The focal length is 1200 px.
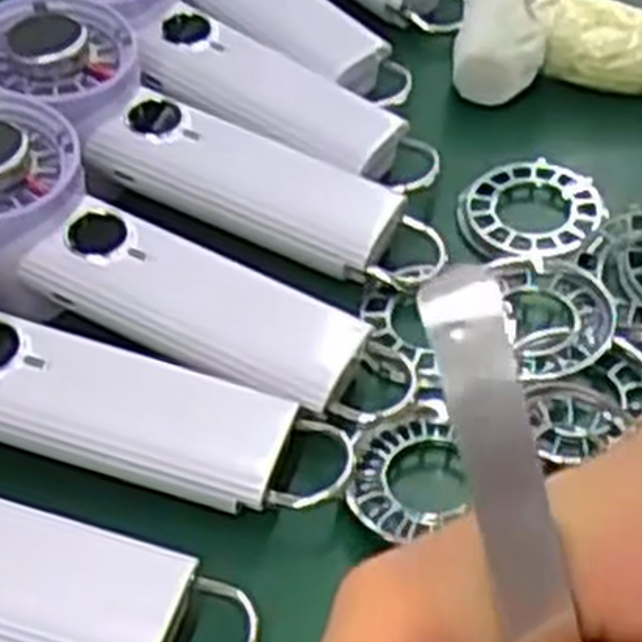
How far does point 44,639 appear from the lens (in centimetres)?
33.6

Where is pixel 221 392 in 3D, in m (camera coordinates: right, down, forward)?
(-0.033, 0.024, 0.397)

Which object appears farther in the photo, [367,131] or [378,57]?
[378,57]

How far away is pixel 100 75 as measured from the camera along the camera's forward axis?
0.466 m

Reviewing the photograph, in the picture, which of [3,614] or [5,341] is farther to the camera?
[5,341]

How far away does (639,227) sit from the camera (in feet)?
1.486

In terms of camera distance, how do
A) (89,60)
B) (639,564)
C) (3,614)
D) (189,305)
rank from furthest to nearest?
(89,60) > (189,305) > (3,614) > (639,564)

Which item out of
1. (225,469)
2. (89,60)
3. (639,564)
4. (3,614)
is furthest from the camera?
(89,60)

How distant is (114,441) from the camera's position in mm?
379

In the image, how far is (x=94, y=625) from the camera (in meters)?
0.335

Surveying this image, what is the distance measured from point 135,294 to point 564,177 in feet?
0.608

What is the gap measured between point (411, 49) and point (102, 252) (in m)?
0.205

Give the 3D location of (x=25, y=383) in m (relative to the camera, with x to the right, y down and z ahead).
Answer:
(-0.092, 0.020, 0.383)

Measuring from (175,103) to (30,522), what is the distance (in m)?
0.188

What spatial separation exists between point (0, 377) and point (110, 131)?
0.397ft

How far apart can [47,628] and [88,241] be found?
0.468 feet

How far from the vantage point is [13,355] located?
0.389 metres

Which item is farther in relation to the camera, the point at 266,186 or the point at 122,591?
the point at 266,186

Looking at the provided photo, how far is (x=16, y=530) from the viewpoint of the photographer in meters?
0.353

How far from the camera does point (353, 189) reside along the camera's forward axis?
1.499ft

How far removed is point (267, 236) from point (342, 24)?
134 millimetres

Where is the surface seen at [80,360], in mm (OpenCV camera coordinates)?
(-77, 13, 395)

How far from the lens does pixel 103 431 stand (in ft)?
1.242
